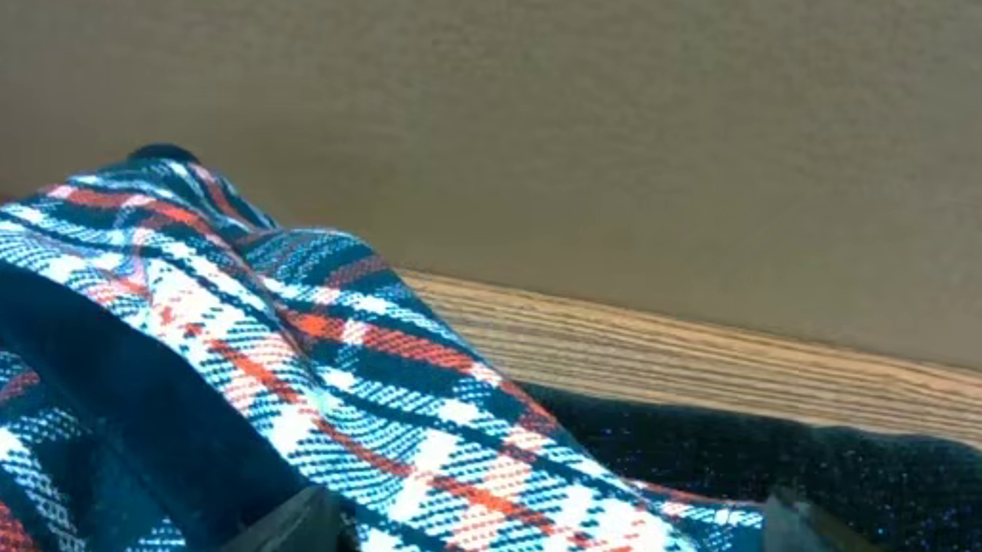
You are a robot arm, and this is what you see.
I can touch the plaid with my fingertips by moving 6 centimetres to the left, 2 centimetres up and 3 centimetres forward.
